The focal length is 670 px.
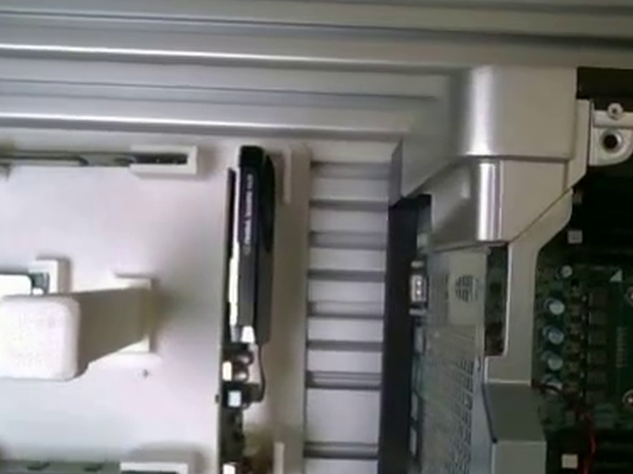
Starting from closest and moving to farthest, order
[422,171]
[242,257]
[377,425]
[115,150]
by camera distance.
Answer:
[422,171] → [242,257] → [115,150] → [377,425]

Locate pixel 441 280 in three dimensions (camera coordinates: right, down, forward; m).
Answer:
(0.054, 0.019, 0.288)

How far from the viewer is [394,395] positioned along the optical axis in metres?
0.357

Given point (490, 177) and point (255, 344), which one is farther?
point (255, 344)

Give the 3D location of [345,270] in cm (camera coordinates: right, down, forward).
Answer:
(1.6, 1.9, 37.9)

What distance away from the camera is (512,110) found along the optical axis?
21.0 centimetres

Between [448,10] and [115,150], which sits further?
[448,10]

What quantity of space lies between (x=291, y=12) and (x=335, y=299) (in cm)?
16.7

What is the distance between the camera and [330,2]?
0.387 meters

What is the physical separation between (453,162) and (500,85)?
2.9 cm

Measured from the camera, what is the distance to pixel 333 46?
0.386 meters

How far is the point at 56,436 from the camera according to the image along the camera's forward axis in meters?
0.362

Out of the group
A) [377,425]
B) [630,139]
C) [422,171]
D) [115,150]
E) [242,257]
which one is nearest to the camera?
[630,139]

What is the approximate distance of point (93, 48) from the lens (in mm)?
385

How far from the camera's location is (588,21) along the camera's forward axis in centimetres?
38.8

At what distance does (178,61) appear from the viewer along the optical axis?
385 millimetres

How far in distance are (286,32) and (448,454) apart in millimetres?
249

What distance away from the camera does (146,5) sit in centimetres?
38.6

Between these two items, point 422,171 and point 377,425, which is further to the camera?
point 377,425

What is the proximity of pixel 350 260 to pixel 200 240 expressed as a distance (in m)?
0.085

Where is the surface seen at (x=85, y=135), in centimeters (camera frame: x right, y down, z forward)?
(-13.2, -5.8, 38.0)

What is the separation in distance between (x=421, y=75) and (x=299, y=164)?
0.286 feet

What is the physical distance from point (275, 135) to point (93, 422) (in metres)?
0.190
